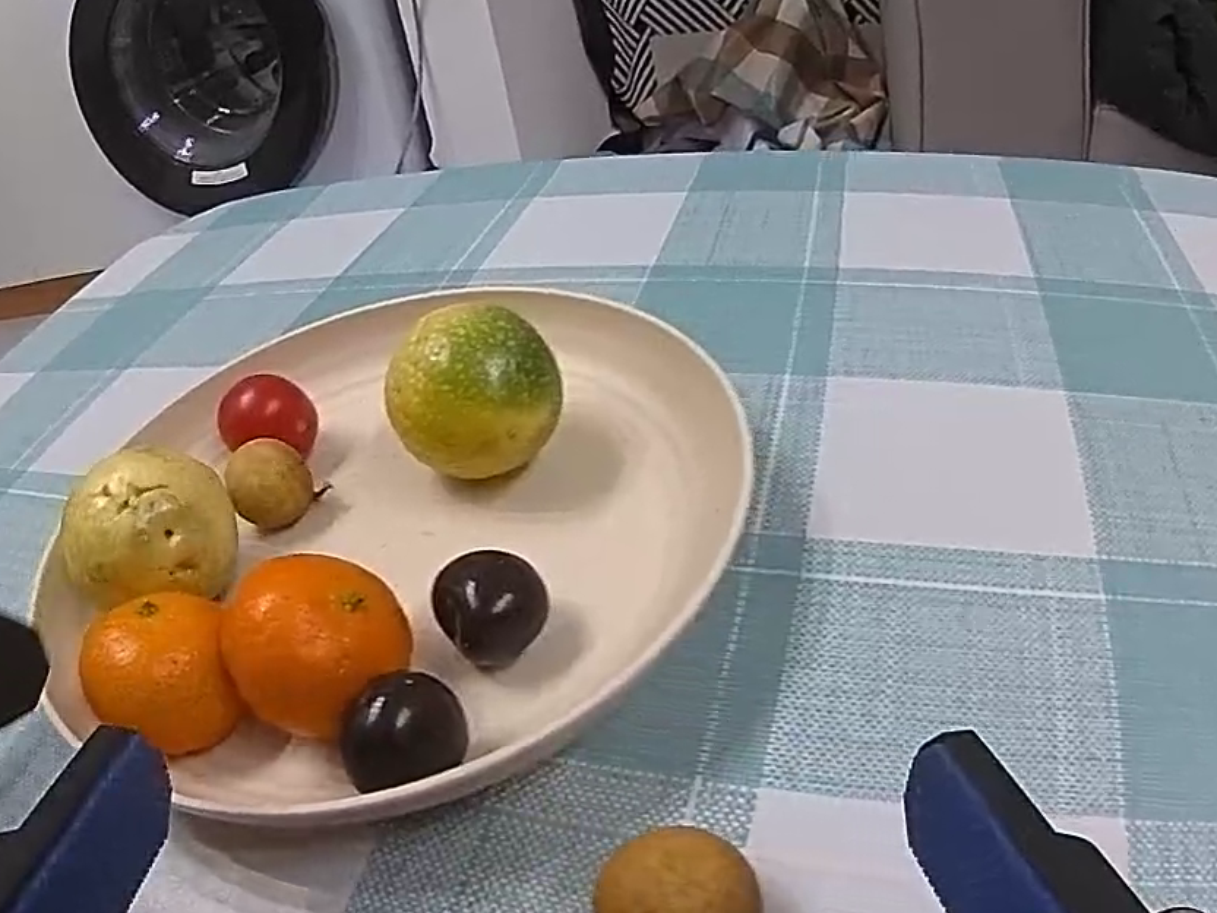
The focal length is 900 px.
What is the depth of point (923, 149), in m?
0.81
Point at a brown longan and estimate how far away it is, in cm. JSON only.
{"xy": [676, 903], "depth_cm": 12.8}
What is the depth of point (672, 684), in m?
0.19
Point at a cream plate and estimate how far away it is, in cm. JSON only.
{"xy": [702, 420], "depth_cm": 23.1}
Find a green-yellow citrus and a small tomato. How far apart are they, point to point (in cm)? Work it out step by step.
Green-yellow citrus: at (471, 391), depth ≈ 22.3 cm
Small tomato: at (266, 413), depth ≈ 26.2 cm
Offset across the image ≈ 6.5 cm
Depth offset = 26.2 - 22.3 = 3.9 cm
Straight-line distance = sqrt(offset across the image^2 + depth offset^2) = sqrt(6.5^2 + 3.9^2) = 7.6 cm
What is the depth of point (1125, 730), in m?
0.15
